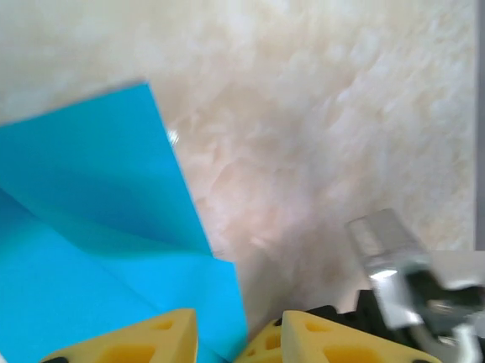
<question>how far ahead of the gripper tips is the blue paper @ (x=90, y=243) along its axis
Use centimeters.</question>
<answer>4.6 cm</answer>
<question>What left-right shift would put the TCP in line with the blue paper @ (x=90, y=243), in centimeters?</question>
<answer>6.2 cm left</answer>
